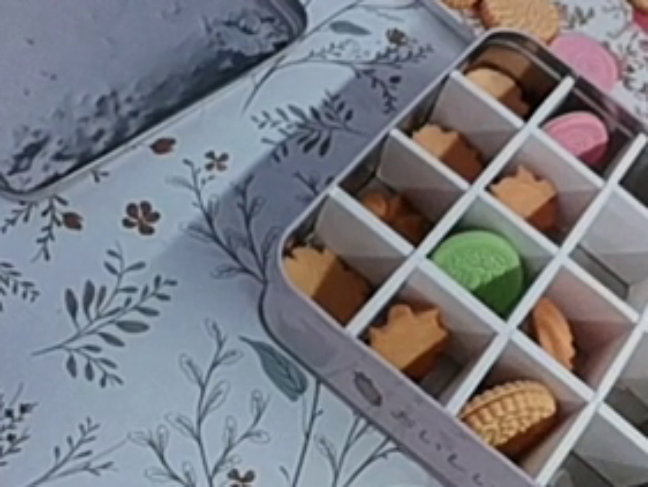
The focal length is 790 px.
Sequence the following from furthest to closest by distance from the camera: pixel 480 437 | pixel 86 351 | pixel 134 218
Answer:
pixel 134 218 > pixel 86 351 > pixel 480 437

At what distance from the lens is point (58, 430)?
301mm

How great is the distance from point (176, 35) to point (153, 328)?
15.6 centimetres

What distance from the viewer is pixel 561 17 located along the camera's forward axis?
0.45 meters

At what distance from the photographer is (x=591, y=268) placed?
1.205 feet

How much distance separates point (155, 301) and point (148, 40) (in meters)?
0.14

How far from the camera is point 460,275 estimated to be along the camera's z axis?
0.33 m

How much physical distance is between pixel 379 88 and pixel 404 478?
19.7 cm

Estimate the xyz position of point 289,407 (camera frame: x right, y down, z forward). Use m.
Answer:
(-0.015, 0.068, 0.322)

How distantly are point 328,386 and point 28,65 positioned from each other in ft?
0.70

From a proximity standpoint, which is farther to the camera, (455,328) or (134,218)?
(134,218)

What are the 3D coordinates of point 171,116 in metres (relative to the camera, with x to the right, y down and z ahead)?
(-0.073, -0.060, 0.367)

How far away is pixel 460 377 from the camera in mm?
308

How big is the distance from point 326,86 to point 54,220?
152 millimetres

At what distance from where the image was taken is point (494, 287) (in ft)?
1.07

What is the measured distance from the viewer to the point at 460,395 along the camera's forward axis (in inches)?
11.16

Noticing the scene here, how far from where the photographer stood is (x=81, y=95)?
14.36 inches

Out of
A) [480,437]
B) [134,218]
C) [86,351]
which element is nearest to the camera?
[480,437]

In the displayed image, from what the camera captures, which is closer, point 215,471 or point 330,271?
point 215,471

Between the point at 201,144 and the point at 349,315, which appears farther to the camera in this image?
the point at 201,144

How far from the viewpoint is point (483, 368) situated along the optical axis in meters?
0.29

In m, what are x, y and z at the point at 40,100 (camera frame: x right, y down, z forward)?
(-0.138, -0.068, 0.360)

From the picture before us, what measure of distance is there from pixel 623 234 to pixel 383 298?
0.426 ft
